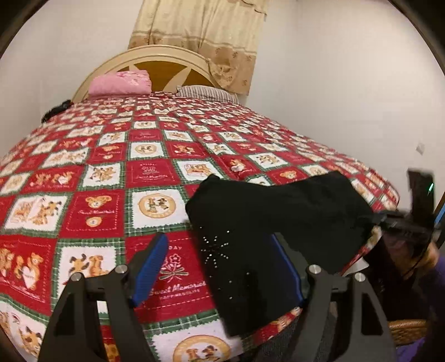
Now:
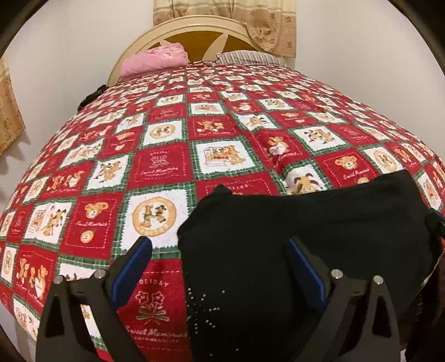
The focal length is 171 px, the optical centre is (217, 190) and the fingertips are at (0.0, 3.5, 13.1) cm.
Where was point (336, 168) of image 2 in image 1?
[281, 178]
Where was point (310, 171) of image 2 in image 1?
[263, 180]
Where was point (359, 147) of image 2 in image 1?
[298, 165]
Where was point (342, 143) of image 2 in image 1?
[285, 163]
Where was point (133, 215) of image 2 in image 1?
[139, 204]
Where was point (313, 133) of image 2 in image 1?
[263, 157]
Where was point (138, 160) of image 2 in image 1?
[131, 168]
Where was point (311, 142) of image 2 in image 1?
[261, 163]
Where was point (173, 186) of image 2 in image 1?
[167, 187]
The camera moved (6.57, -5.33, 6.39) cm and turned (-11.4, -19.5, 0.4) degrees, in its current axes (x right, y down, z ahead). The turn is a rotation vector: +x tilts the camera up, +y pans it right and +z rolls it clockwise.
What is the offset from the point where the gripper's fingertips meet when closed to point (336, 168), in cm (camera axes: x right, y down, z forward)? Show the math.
In image 1: (281, 178)
Lens distortion: too large to triangulate
Depth ≈ 18.7 cm
Right of the camera ≈ 16.0 cm
Down from the camera ≈ -2.9 cm
From the fingertips = (right, down, depth) - fingertips = (16.0, -2.9, 18.7) - (0.0, 3.5, 13.1) = (16.0, -6.4, 5.6) cm
Between the fingers? no
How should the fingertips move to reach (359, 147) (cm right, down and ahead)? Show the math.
In image 1: (298, 165)
Lens distortion: too large to triangulate
Depth ≈ 20.3 cm
Right of the camera ≈ 23.5 cm
Down from the camera ≈ -7.0 cm
From the fingertips = (right, down, depth) - fingertips = (23.5, -7.0, 20.3) - (0.0, 3.5, 13.1) = (23.5, -10.5, 7.2) cm
Between the fingers? no
